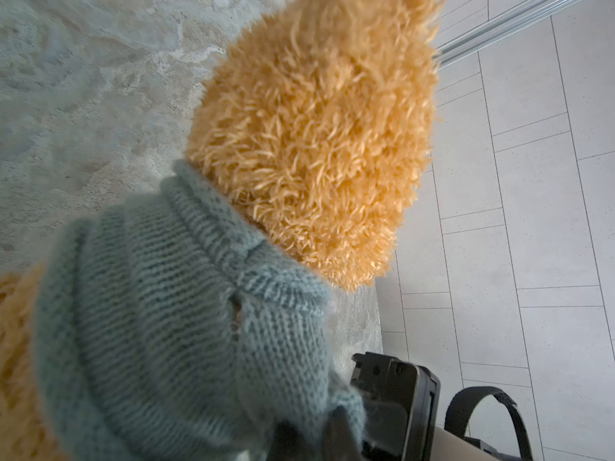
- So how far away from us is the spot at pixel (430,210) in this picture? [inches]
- about 26.7 inches
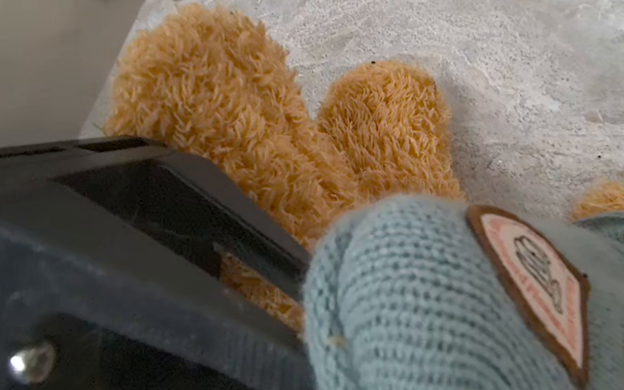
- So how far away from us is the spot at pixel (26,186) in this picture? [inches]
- about 3.9 inches
